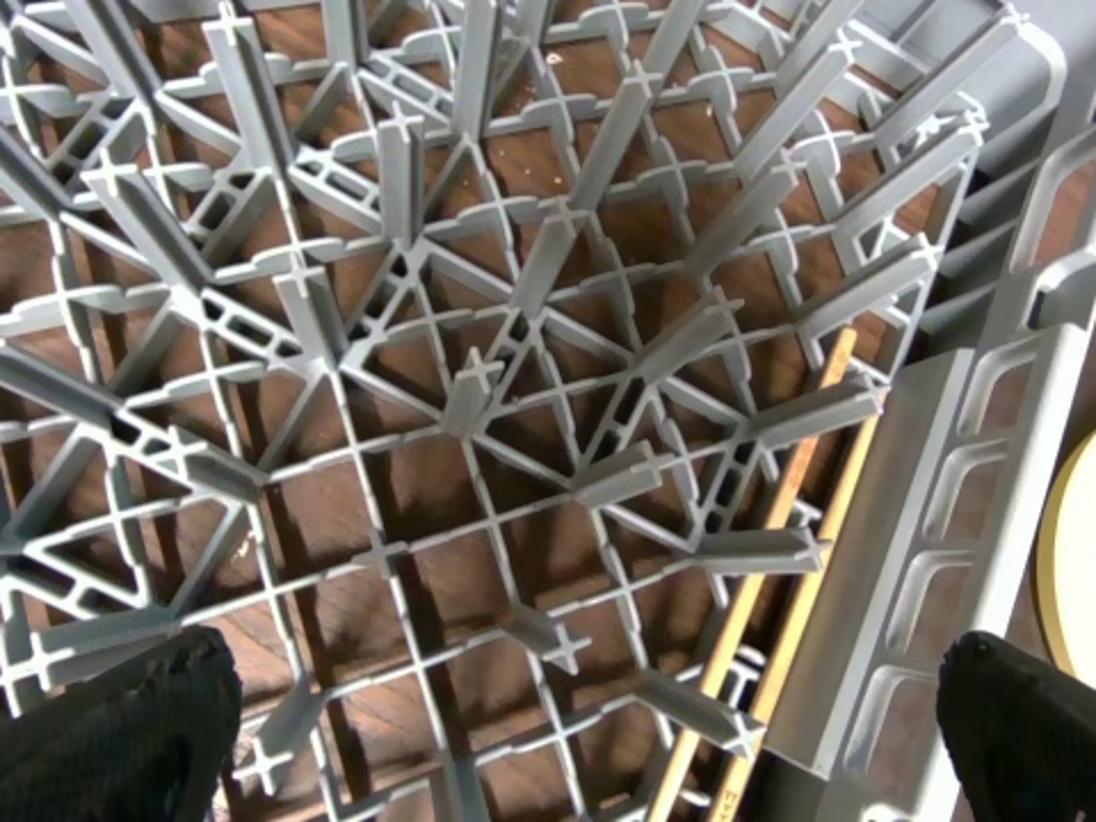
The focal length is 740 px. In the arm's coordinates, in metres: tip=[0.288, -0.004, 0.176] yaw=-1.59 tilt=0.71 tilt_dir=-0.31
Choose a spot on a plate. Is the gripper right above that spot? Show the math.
Plate: pixel (1083, 542)
Where the gripper would land: (455, 612)
Offset right in the image ≈ 0.264 m
Offset up in the image ≈ 0.029 m
Image right, in the arm's axes = (cos(yaw), sin(yaw)) = (cos(-1.59), sin(-1.59)) = (-0.019, -1.000)
Image up, in the arm's axes = (-sin(yaw), cos(yaw)) = (1.000, -0.019)
Move = offset right × image right + offset up × image up = 0.264 × (-0.019, -1.000) + 0.029 × (1.000, -0.019) = (0.024, -0.265) m
New position = tip + move = (0.288, -0.004) + (0.024, -0.265) = (0.312, -0.269) m
Length of the move = √(0.024² + (-0.265)²) = 0.266 m
Lined up (within 0.02 m)? 0.266 ≥ 0.02, so no
